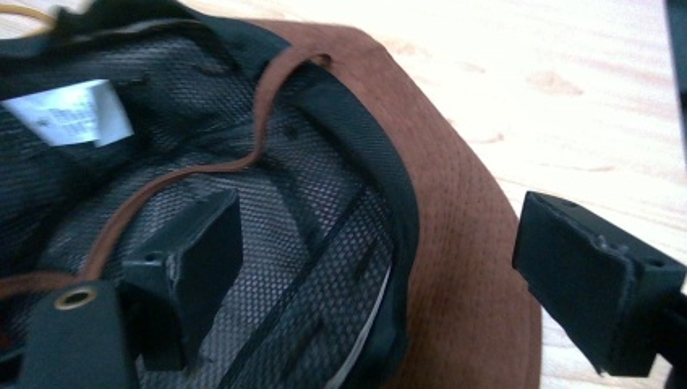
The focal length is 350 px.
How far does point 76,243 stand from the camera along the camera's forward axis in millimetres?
187

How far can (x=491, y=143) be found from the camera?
0.212m

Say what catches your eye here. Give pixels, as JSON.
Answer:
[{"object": "brim", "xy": [452, 187]}]

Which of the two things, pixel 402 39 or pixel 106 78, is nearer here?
pixel 106 78

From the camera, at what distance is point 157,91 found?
0.199 meters

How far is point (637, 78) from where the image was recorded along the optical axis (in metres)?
0.241

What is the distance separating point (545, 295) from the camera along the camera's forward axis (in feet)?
0.275

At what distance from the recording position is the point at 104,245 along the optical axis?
0.606 ft

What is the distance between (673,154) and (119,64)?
32.5 cm

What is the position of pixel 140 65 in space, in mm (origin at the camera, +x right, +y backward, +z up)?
(-113, -194, 71)

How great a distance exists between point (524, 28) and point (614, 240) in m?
0.259

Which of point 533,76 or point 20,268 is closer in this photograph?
point 20,268

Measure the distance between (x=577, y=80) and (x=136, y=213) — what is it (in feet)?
0.961

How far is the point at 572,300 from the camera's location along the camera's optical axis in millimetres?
75

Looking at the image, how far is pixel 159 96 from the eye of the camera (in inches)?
7.87

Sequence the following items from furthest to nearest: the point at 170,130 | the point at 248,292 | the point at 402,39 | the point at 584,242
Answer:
1. the point at 402,39
2. the point at 170,130
3. the point at 248,292
4. the point at 584,242

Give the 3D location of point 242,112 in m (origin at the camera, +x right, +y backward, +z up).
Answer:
(-0.059, -0.207, 0.048)

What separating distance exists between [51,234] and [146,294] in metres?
0.174
